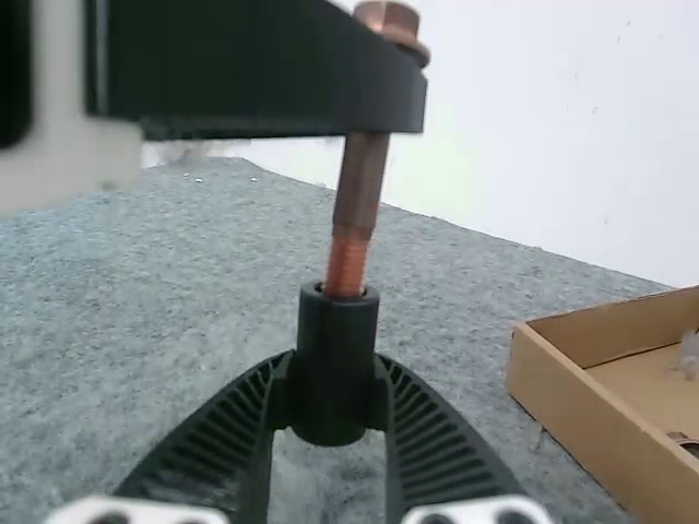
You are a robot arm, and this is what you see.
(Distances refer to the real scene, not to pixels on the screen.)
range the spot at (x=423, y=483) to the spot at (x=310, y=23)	0.075 m
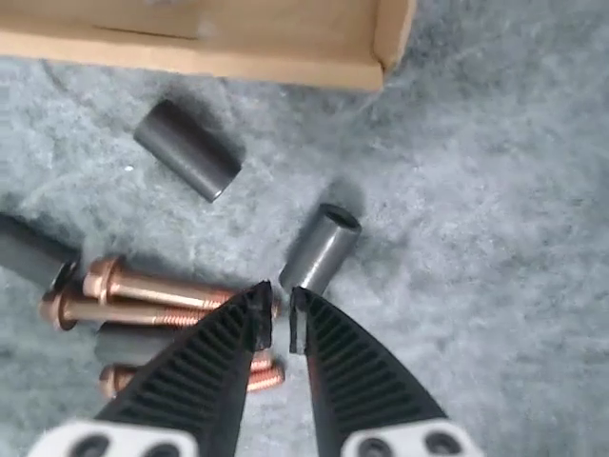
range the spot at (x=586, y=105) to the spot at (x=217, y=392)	0.141 m
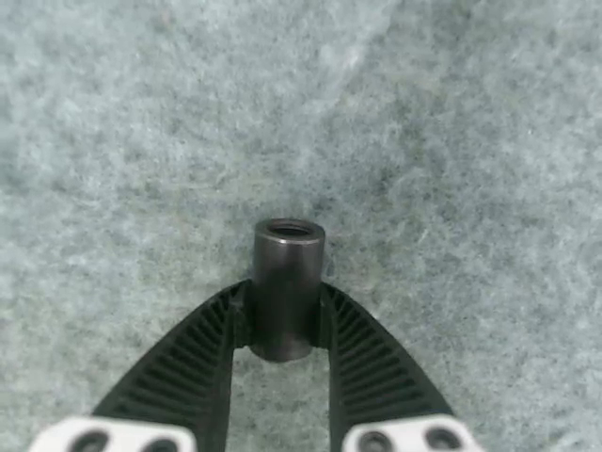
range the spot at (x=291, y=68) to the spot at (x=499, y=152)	0.071 m
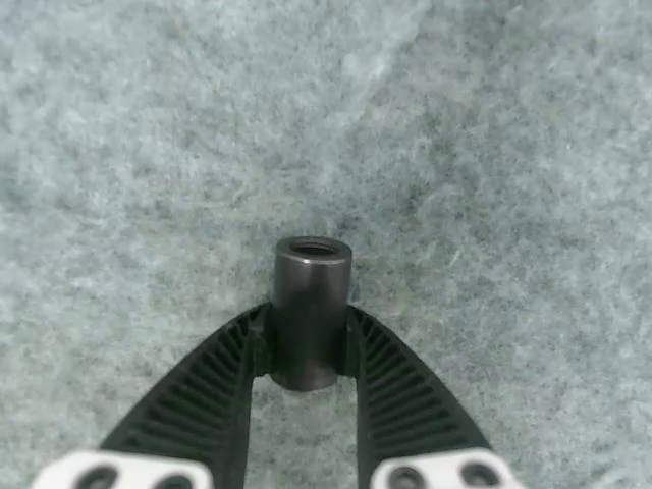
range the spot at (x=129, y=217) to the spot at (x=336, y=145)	0.061 m
